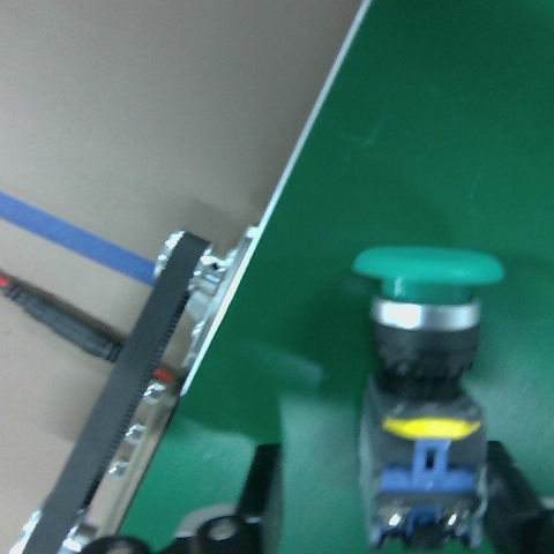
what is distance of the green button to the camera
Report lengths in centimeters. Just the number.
14.6
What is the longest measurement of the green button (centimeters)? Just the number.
4.2
